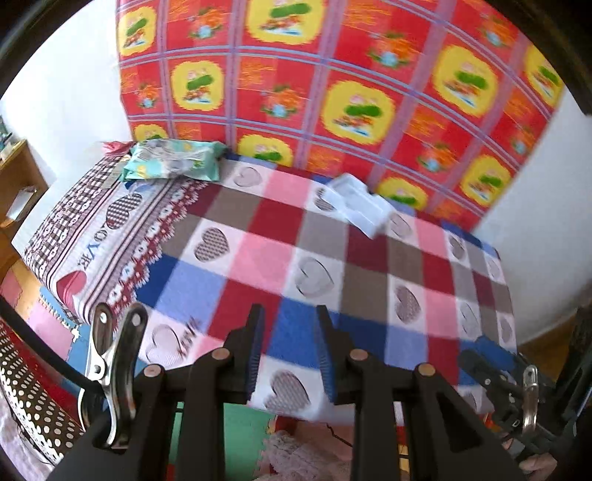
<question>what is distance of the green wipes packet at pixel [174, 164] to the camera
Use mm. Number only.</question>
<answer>308</answer>
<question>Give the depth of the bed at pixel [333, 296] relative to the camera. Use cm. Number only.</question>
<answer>27.9</answer>
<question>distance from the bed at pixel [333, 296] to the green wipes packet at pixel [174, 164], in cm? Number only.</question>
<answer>30.7</answer>
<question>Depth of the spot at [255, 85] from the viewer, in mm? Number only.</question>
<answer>293</answer>
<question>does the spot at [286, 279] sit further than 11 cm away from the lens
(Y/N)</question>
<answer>Y</answer>
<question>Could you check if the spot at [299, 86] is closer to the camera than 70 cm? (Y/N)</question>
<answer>Y</answer>
